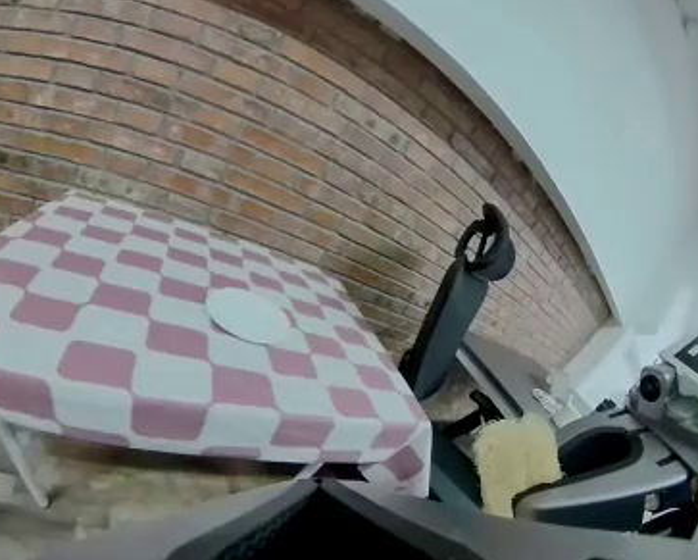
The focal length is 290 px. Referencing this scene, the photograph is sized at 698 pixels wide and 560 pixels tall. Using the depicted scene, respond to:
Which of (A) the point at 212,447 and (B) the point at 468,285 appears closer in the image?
(A) the point at 212,447

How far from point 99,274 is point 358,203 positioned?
70.1cm

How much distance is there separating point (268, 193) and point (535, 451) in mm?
792

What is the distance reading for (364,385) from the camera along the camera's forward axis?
0.49 metres

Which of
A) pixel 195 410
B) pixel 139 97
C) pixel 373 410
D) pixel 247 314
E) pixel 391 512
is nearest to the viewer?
pixel 391 512

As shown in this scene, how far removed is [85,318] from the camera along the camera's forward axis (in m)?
0.28

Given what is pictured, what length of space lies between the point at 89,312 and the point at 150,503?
76.7 centimetres

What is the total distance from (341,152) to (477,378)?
92.0 cm

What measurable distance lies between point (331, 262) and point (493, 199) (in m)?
0.66

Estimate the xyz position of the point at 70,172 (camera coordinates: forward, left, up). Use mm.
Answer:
(534, 679, 307)

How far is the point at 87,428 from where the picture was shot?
0.22 m

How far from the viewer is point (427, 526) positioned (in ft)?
0.19

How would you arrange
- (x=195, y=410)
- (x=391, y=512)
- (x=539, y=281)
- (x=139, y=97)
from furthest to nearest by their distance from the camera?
(x=539, y=281) > (x=139, y=97) > (x=195, y=410) > (x=391, y=512)

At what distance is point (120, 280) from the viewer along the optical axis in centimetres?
37.9

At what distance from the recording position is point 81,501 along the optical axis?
1.562 feet

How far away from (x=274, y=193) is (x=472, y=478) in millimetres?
1095

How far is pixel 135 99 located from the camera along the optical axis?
541 millimetres

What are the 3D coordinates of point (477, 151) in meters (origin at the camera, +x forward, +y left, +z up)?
(0.937, -0.432, 0.438)

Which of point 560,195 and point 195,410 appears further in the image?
point 560,195

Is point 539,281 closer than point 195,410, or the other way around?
point 195,410

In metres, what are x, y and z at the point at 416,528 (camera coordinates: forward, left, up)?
(0.057, -0.019, -0.062)

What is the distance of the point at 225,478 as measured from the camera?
825 millimetres

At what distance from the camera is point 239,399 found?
31.4cm
